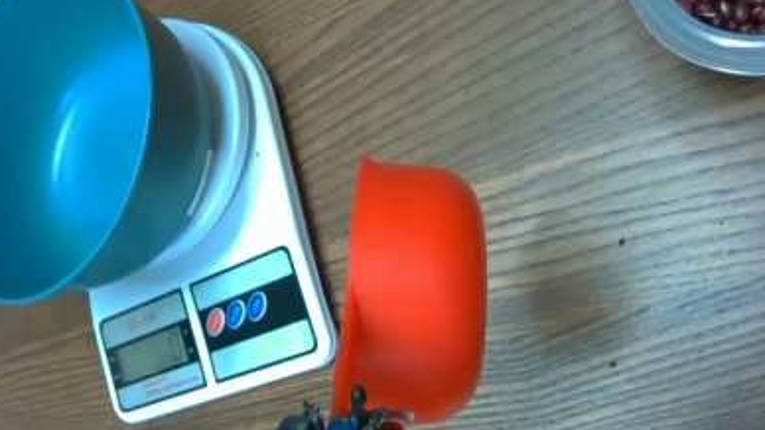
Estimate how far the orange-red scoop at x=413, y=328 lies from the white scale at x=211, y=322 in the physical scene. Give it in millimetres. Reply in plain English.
A straight line from the white scale at x=211, y=322 to the orange-red scoop at x=413, y=328 would be 236 millimetres long.
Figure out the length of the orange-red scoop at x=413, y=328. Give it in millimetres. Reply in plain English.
Along its longest axis, the orange-red scoop at x=413, y=328 measures 53 millimetres.
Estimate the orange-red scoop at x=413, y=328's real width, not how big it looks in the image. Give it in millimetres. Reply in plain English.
Width-wise, the orange-red scoop at x=413, y=328 comes in at 30 millimetres.
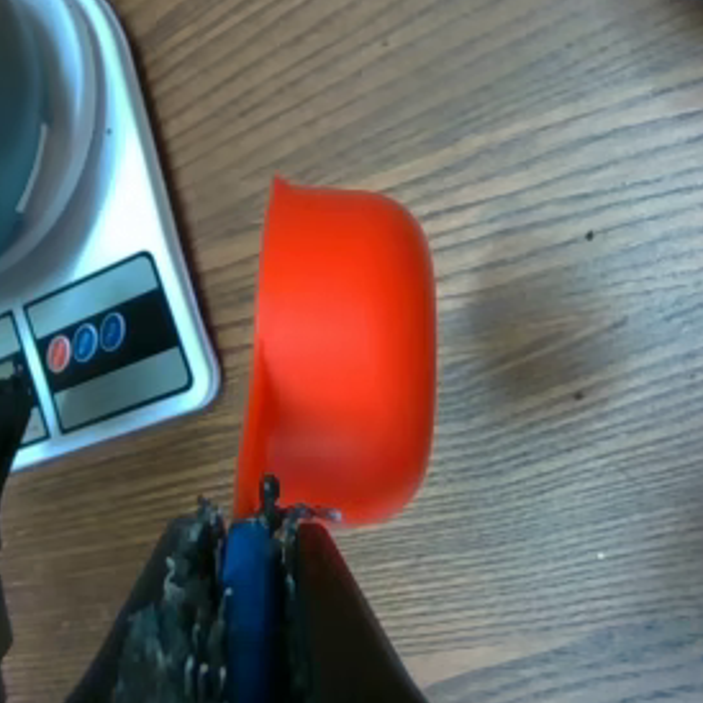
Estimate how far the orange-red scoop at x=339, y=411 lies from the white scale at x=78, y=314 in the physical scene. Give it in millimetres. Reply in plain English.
A straight line from the white scale at x=78, y=314 to the orange-red scoop at x=339, y=411 would be 223 millimetres long.
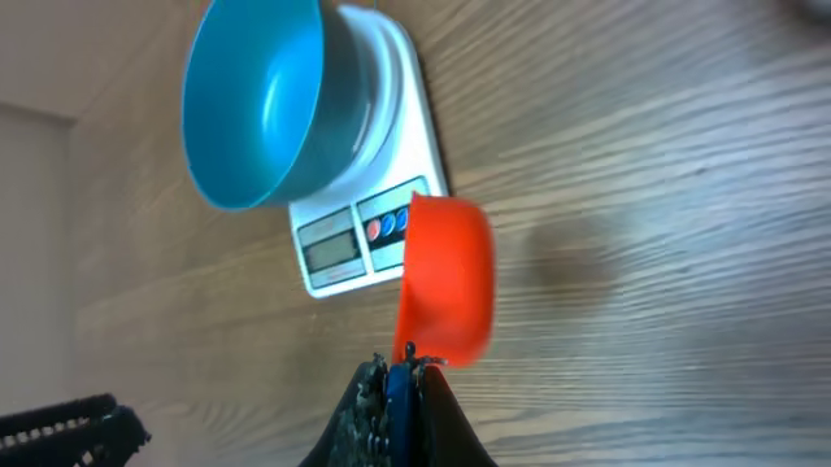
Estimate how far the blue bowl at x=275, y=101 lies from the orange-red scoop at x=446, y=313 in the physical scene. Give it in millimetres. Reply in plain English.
A straight line from the orange-red scoop at x=446, y=313 to the blue bowl at x=275, y=101 would be 292 millimetres long.
